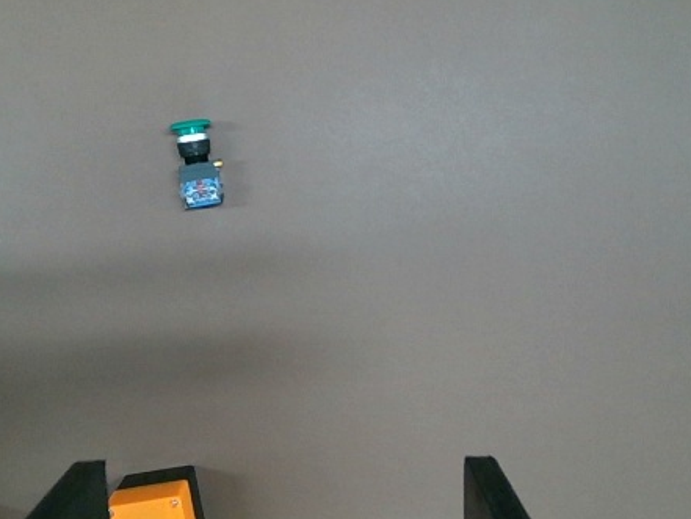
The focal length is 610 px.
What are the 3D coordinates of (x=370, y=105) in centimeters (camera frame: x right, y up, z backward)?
(2.3, 14.3, -56.1)

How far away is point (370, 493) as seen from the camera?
60.9cm

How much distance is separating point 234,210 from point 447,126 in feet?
0.70

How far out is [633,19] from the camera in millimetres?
560

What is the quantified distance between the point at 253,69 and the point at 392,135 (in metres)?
0.14

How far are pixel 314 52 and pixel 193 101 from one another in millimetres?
120

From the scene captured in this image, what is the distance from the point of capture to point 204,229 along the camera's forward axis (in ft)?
1.87

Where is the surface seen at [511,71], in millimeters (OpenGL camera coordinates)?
(154, 174, -562)

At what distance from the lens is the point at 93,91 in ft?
1.80

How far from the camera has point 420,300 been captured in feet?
1.92

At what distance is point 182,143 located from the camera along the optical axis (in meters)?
0.54

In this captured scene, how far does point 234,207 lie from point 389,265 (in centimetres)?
15.7

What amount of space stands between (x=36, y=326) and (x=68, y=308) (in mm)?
36

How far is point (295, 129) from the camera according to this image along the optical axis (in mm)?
561

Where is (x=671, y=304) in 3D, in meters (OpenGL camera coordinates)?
(0.316, -0.044, -0.596)

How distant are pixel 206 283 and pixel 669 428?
48.0cm

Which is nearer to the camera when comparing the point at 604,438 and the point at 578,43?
the point at 578,43

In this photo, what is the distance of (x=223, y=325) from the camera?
0.58 metres

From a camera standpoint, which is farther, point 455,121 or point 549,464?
point 549,464

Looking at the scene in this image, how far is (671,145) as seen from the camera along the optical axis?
1.891ft

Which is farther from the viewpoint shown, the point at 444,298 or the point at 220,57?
the point at 444,298
